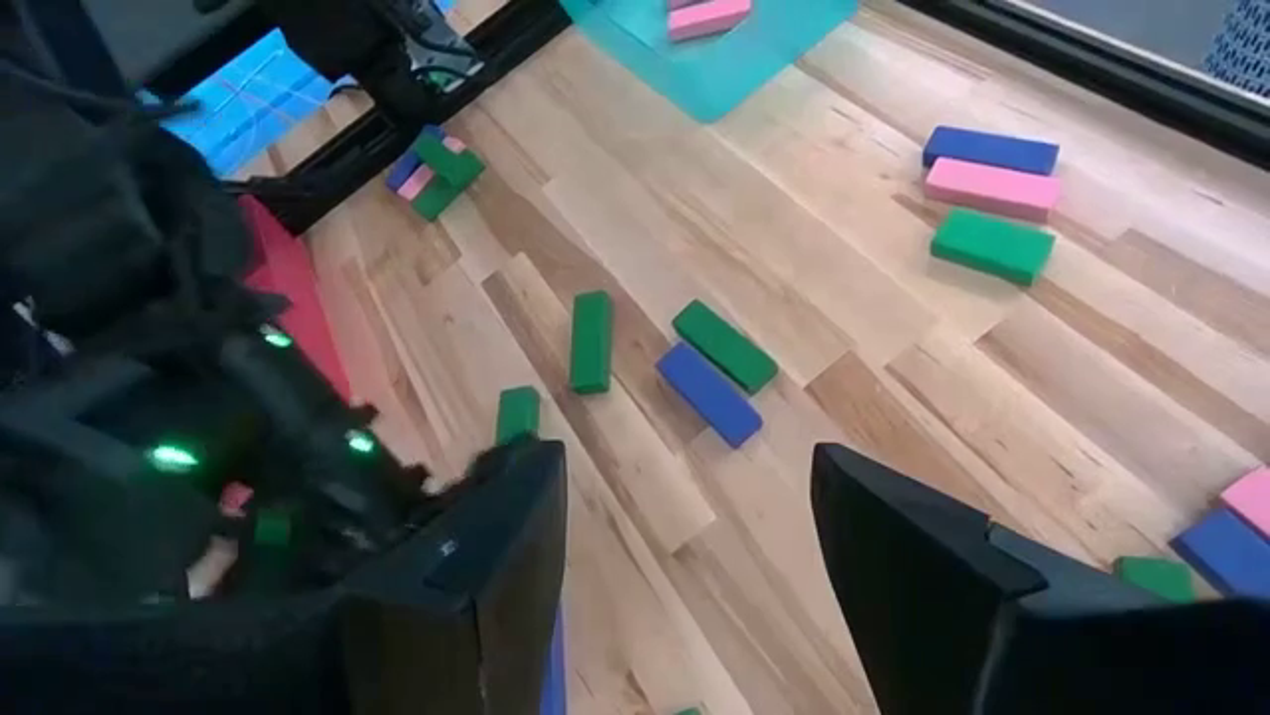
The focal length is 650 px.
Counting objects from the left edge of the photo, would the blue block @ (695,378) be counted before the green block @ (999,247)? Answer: Yes
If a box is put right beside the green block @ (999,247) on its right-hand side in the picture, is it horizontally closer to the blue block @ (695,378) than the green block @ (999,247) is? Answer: No
